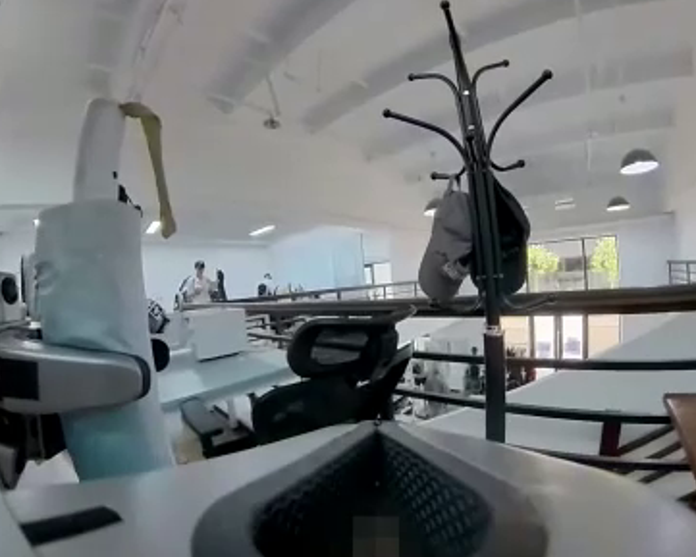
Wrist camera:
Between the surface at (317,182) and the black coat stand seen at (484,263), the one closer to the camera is the black coat stand seen at (484,263).
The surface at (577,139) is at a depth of 3.79 m.
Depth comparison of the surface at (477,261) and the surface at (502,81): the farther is the surface at (502,81).
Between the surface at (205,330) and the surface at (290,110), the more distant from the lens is the surface at (290,110).
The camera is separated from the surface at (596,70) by 2.51 m.
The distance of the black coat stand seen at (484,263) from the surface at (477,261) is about 0.02 m.
